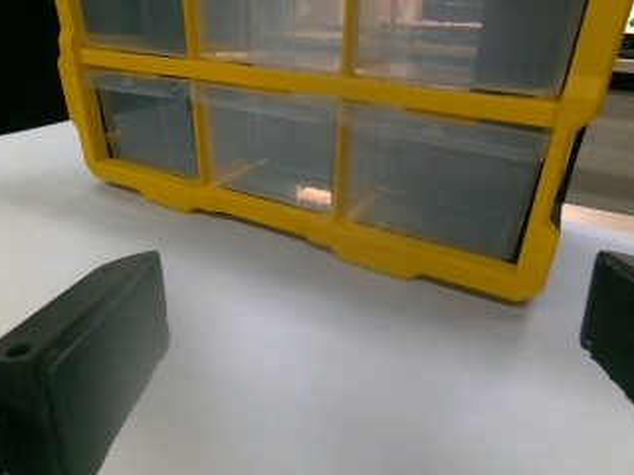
How far back from point (413,276) is point (611,196) along the optical axis?
[A] 38.0 inches
[B] 24.2 inches
=> [A]
closest to cam between point (133,62) and point (369,34)?
[A] point (369,34)
[B] point (133,62)
=> [A]
In the actual world, point (133,62) is how far from point (537,133)?
[A] 18.2 inches
[B] 11.3 inches
=> [B]
How far do you reckon point (385,202) is from point (476,305)?
[A] 10.4 inches
[B] 3.3 inches
[C] 18.4 inches
[D] 5.9 inches
=> [B]
Is point (476,305) less than 5 inches from the camera?
[A] Yes
[B] No
=> [B]
I want to know how far point (537,133) is from the camera.
[A] 5.9 inches
[B] 4.1 inches
[C] 2.9 inches
[D] 8.4 inches
=> [D]
Point (385,202) closer than 14 inches to the lens?
[A] No
[B] Yes
=> [B]
